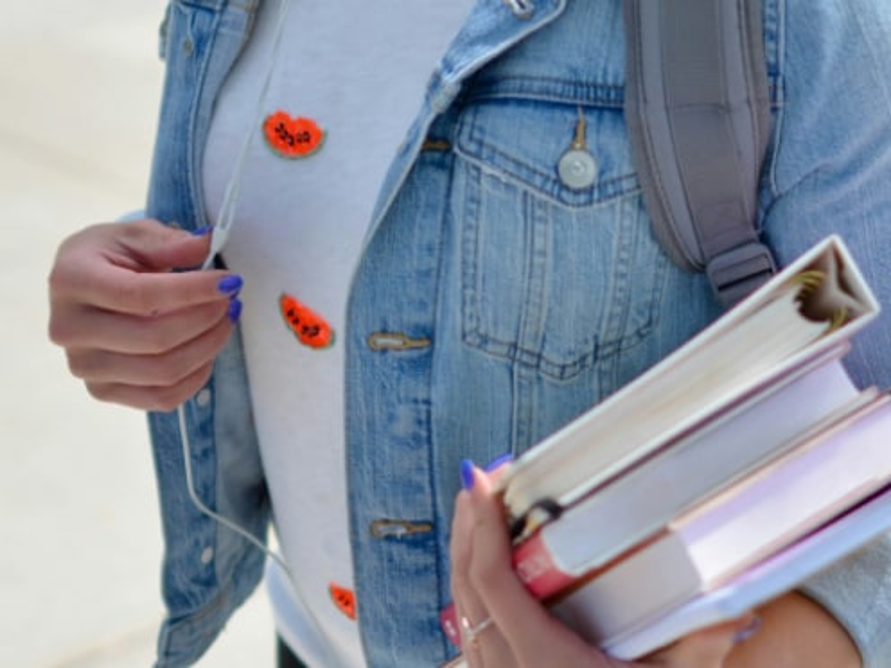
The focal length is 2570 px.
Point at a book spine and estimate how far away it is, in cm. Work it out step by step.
Pixel: (539, 568)
Endpoints: (521, 543), (555, 593)
Apparent size = √((555 − 521)² + (593 − 543)²) = 60 px
Actual size ≈ 2.4 cm
Distance = focal length × actual size / apparent size = 2570 × 2.4 / 60 = 102.8 cm
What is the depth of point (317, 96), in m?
1.270
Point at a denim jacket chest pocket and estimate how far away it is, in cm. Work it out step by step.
Pixel: (552, 227)
Endpoints: (530, 76), (573, 374)
Apparent size = √((573 − 530)² + (374 − 76)²) = 301 px
Actual size ≈ 14.1 cm
Distance = focal length × actual size / apparent size = 2570 × 14.1 / 301 = 120.4 cm
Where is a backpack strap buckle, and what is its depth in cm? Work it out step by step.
Pixel: (741, 272)
Endpoints: (714, 290), (769, 250)
Apparent size = √((769 − 714)² + (290 − 250)²) = 68 px
Actual size ≈ 3.1 cm
Distance = focal length × actual size / apparent size = 2570 × 3.1 / 68 = 117.2 cm
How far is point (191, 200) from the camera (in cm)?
132.6
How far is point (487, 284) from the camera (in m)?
1.217
